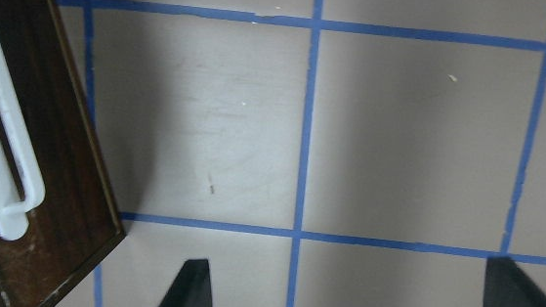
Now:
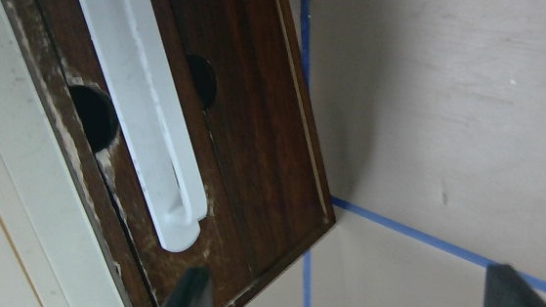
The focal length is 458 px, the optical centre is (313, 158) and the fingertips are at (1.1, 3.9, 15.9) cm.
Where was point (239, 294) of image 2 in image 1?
[60, 285]
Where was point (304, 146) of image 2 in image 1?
[95, 169]
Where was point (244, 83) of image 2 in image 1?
[48, 114]
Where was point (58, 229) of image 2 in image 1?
out of view
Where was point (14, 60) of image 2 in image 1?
out of view
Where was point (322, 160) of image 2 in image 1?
[110, 182]
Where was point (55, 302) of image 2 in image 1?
out of view
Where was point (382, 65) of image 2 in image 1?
[156, 100]
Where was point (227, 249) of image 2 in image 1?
[47, 246]
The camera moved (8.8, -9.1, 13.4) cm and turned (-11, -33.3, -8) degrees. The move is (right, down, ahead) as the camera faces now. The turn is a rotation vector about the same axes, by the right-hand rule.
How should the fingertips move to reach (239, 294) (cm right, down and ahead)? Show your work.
Match in image 1: (60, 285)
Lens distortion: small
With the camera's turn undone = (60, 285) rotated by (11, 33.3, 8) degrees = (344, 169)
Parallax in y = 169 − 294 = -125 px
Pixels from centre = 169 − 158 = 11 px
Depth = (focal length × move down − pixels from centre × move ahead) ÷ parallax = (458 × (-9.1) − 11 × 13.4) ÷ (-125) = (-4167.8 − 147.4) ÷ (-125) = -4315.2 ÷ (-125) = 34.5 cm
Right of the camera = (x − centre x) × depth ÷ focal length = (239 − 313) × 34.5 ÷ 458 = -5.6 cm
Down from the camera = (y − centre y) × depth ÷ focal length = (294 − 158) × 34.5 ÷ 458 = 10.2 cm
Offset = (right, down, depth) − fingertips = (-5.6, 10.2, 34.5) − (1.1, 3.9, 15.9) = (-6.7, 6.3, 18.6) cm
Between the fingers? no
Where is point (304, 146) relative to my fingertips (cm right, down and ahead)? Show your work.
Match in image 1: (95, 169)
Lens distortion: small
With the camera's turn undone = (95, 169) rotated by (11, 33.3, 8) degrees = (382, 71)
Parallax in x = 382 − 304 = 78 px
Pixels from centre = 382 − 313 = 69 px
Depth = (focal length × move right − pixels from centre × move ahead) ÷ parallax = (458 × 8.8 − 69 × 13.4) ÷ 78 = (4030.4 − 924.6) ÷ 78 = 3105.8 ÷ 78 = 39.8 cm
Right of the camera = (x − centre x) × depth ÷ focal length = (304 − 313) × 39.8 ÷ 458 = -0.8 cm
Down from the camera = (y − centre y) × depth ÷ focal length = (146 − 158) × 39.8 ÷ 458 = -1.0 cm
Offset = (right, down, depth) − fingertips = (-0.8, -1.0, 39.8) − (1.1, 3.9, 15.9) = (-1.9, -4.9, 23.9) cm
Between the fingers? no
